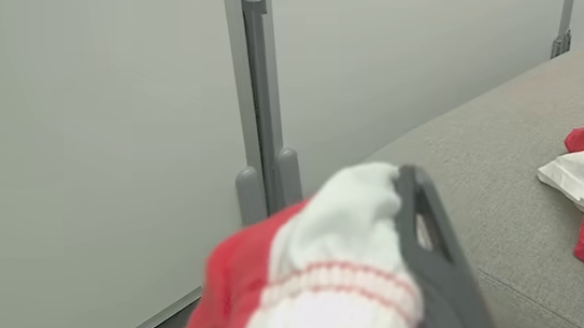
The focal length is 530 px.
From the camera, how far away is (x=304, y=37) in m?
0.83

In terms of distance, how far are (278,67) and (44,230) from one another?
0.37 meters

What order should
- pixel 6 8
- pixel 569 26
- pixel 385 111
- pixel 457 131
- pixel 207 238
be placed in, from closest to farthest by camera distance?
pixel 6 8, pixel 457 131, pixel 207 238, pixel 385 111, pixel 569 26

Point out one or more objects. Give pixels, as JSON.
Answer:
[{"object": "white elastic waistband", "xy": [332, 314]}]

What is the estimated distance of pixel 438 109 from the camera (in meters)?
1.15

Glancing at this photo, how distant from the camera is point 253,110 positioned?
2.693ft

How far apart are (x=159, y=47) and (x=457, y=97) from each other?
74.1 cm

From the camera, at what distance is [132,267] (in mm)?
773

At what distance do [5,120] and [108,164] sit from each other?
0.12 metres

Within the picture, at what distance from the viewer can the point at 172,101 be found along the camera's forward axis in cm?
72.5

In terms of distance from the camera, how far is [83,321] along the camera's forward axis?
753 millimetres

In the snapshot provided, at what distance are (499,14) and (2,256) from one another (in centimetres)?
106.9

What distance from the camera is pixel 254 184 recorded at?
86.2cm

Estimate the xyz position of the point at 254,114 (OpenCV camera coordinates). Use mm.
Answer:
(-53, -76, 823)

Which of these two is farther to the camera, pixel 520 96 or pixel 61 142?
pixel 520 96

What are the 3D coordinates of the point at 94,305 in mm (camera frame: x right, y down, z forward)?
(-252, 185, 756)

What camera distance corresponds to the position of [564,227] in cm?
45.3

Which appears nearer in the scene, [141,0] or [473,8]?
[141,0]
